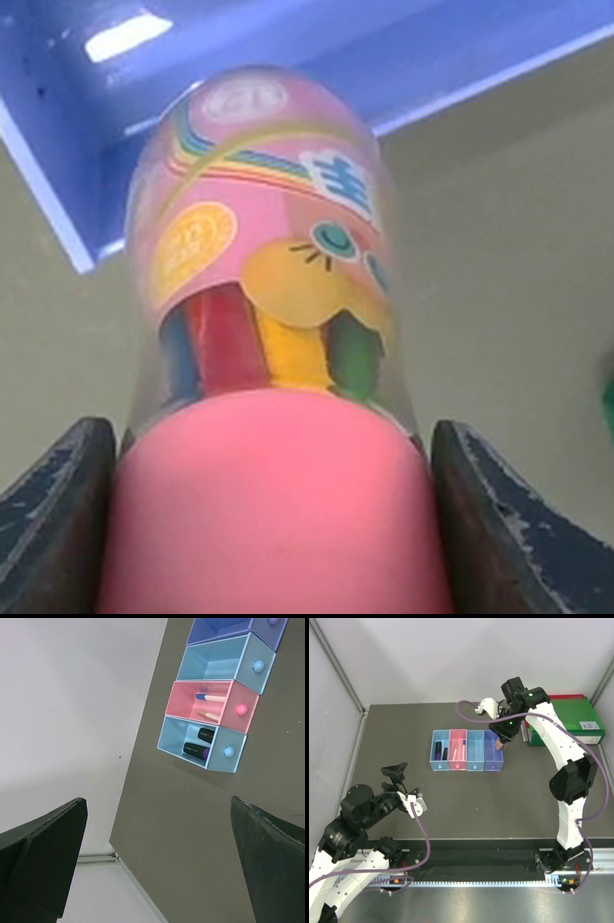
<question>Now determine: point (281,154) or the pink capsule-shaped case at (265,539), which is farther from the camera?</question>
<answer>Point (281,154)</answer>
<question>Determine whether point (232,311) is positioned at a distance of less than 6 centimeters from the camera. Answer yes or no.</question>
<answer>No</answer>
<question>Estimate the camera's range to point (206,262). Measure in centimeters.</question>
<answer>15.2 centimeters</answer>
<question>camera to point (507,259) distance pls
Measure in centimeters.</question>
<answer>34.8 centimeters</answer>
<question>Please determine whether point (122,564) is closer to the camera than point (163,208). Answer yes or no.</question>
<answer>Yes</answer>
<question>Report the depth value at point (289,276). Measure in centimeters.</question>
<answer>14.7 centimeters</answer>
<question>Tell me how far it is between point (122,564) and point (163,208). Measure in centimeters.</question>
<answer>7.1 centimeters</answer>
<question>Distance of point (232,311) relative to the pink capsule-shaped case at (265,539) (centimeters)?</question>
<answer>4.0 centimeters</answer>
